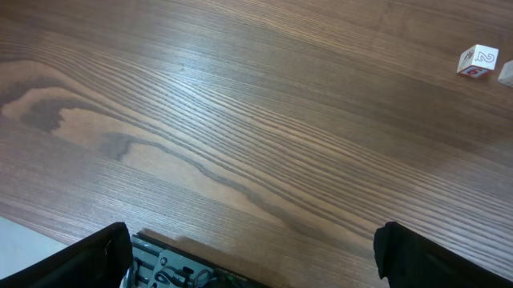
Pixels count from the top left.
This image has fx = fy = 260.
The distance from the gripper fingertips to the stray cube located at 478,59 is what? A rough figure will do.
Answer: about 41 cm
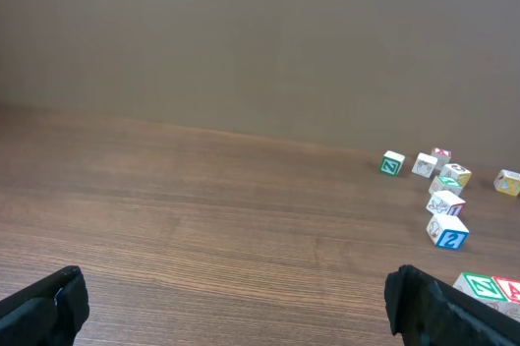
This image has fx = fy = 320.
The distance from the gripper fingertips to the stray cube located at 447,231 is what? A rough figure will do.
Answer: about 38 cm
